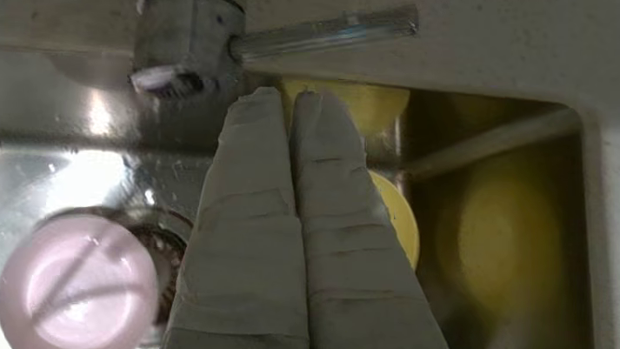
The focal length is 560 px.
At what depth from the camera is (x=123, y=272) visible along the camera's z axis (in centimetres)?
45.7

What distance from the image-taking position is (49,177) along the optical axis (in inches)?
17.85

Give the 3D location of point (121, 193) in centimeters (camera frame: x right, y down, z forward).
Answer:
(-16.4, 1.7, 46.9)

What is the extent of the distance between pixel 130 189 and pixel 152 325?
11.7 centimetres

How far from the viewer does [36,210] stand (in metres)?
0.447

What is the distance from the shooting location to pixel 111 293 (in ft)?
1.479

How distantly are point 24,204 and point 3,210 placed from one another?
0.058 feet

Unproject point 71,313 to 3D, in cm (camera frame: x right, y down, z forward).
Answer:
(-19.5, 11.4, 43.9)

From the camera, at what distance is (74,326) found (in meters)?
0.439

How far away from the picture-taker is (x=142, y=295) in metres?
0.458

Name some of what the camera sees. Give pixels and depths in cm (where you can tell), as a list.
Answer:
- yellow bowl [407,224]
- pale pink bowl [77,292]: 44.3 cm

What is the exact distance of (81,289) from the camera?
1.457 ft

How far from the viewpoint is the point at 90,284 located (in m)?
0.447
